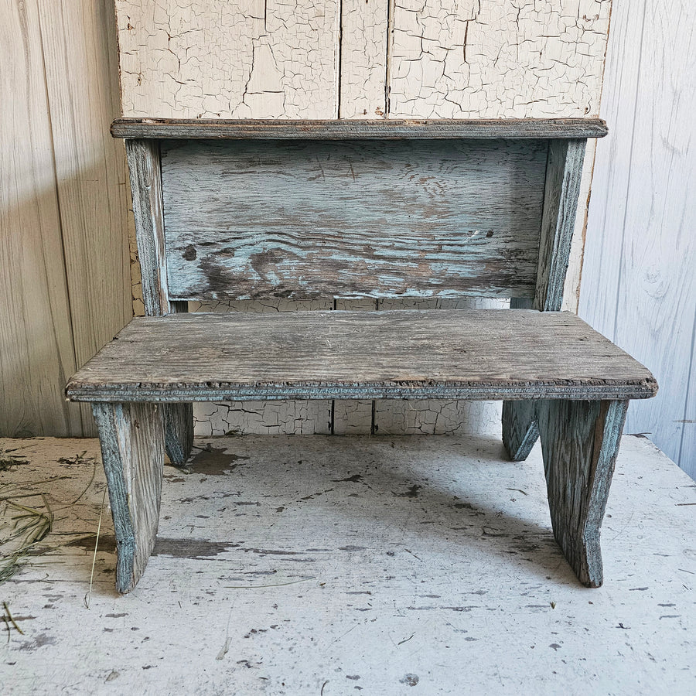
- Check the length of the vertical wood plank at (131,481). Answer in centimetres.
- 13.4 cm
- What depth does the camera see the distressed wooden board at (359,356) at (centimetres)?
- 69.4 cm
- need distance the distressed wooden board at (359,356) to the vertical wood plank at (131,481)
Answer in centimetres.
- 19.1 cm
- What length does the distressed wooden board at (359,356) have (centimetres)?
- 42.1 cm
